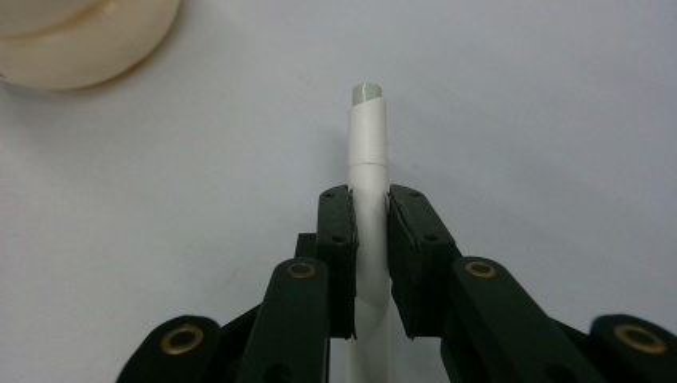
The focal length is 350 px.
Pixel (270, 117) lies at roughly 15.8cm from the camera.
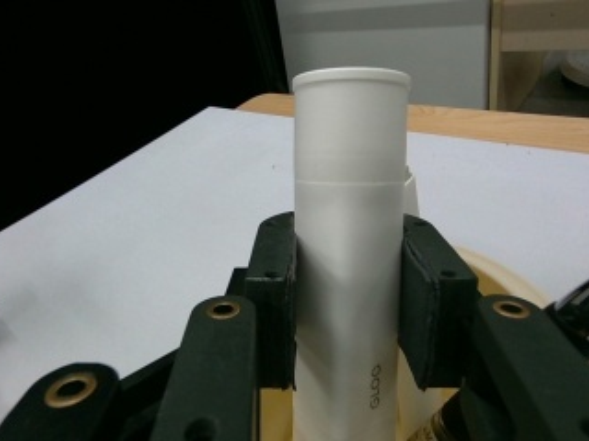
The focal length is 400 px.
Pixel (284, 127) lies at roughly 45.1cm from the camera.
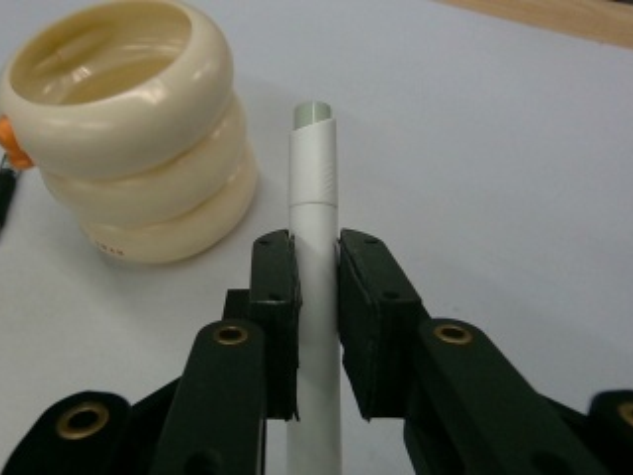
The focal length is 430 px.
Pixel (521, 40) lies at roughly 32.1cm from the camera.
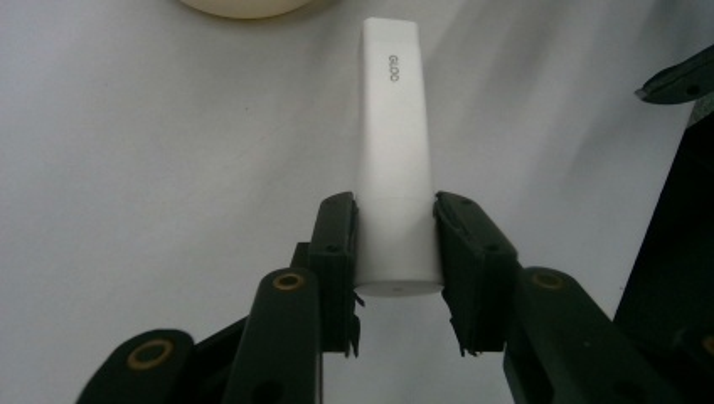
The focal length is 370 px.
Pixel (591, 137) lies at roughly 17.5cm from the camera.
